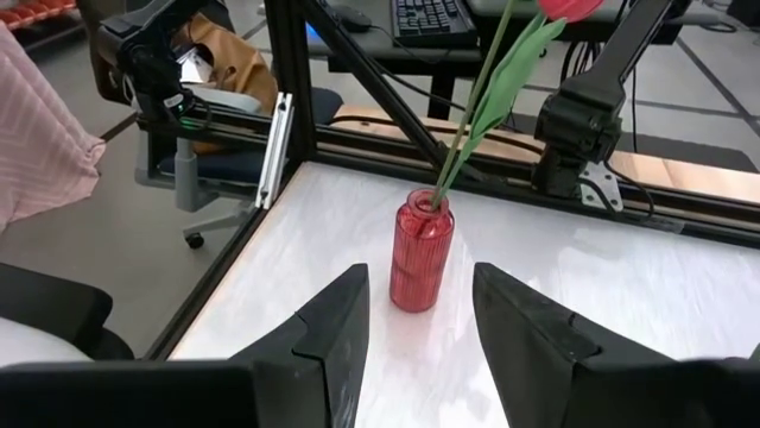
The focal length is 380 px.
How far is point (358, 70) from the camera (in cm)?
45.6
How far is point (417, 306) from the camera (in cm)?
39.0
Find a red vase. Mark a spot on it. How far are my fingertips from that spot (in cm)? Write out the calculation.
Where the fingertips would meet: at (421, 281), depth ~ 10.9 cm
Red vase: at (423, 225), depth ~ 32.8 cm
Forward = object depth - fingertip depth = 32.8 - 10.9 = 21.9 cm
Right of the fingertips ~ 2.2 cm
Down from the fingertips ~ -1.0 cm
Distance = sqrt(forward**2 + right**2 + down**2) = sqrt(21.9**2 + 2.2**2 + (-1.0)**2) = 22.0 cm
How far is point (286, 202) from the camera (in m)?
0.509
